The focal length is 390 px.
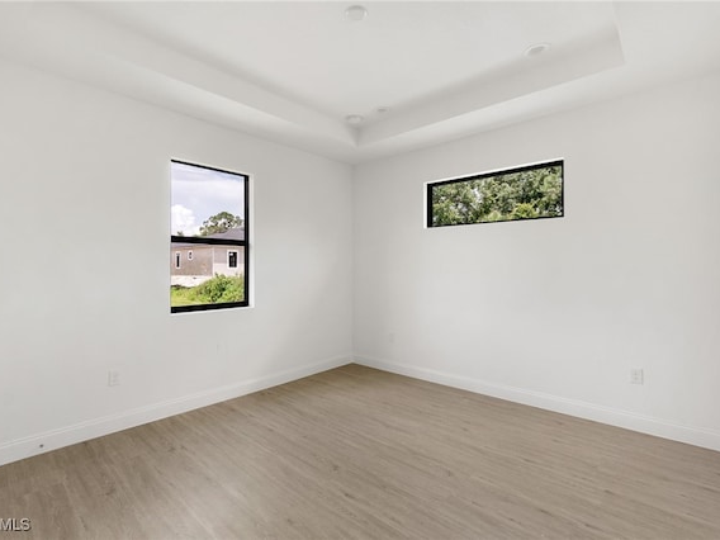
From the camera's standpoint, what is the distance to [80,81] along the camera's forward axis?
2.76 meters

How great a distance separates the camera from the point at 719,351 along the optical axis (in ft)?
9.14

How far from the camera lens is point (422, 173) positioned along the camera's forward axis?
14.5 feet

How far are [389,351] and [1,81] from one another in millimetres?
4204

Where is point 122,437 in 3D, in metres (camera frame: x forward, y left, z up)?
(2.86, 1.79, -1.27)

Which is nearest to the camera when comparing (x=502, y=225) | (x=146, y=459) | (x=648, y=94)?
(x=146, y=459)

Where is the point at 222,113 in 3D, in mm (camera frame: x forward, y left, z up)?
(3342, 1207, 1368)

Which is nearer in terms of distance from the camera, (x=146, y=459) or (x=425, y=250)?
(x=146, y=459)

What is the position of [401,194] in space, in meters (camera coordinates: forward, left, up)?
(4.61, -0.48, 0.90)

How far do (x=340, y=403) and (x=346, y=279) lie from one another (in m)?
1.81

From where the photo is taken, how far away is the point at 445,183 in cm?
433

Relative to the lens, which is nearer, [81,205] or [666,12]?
[666,12]

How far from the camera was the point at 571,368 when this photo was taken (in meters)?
3.41

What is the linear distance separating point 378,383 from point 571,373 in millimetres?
1884

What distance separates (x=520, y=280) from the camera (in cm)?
370

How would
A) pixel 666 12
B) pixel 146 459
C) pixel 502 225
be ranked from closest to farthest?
pixel 666 12, pixel 146 459, pixel 502 225

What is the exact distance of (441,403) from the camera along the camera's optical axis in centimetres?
366

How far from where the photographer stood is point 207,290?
3667 mm

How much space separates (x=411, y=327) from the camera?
4.55m

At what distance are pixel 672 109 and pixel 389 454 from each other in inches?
128

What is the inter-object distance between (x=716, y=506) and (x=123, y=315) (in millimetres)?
4003

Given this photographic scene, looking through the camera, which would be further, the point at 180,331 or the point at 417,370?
the point at 417,370

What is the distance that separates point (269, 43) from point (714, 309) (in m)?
3.63
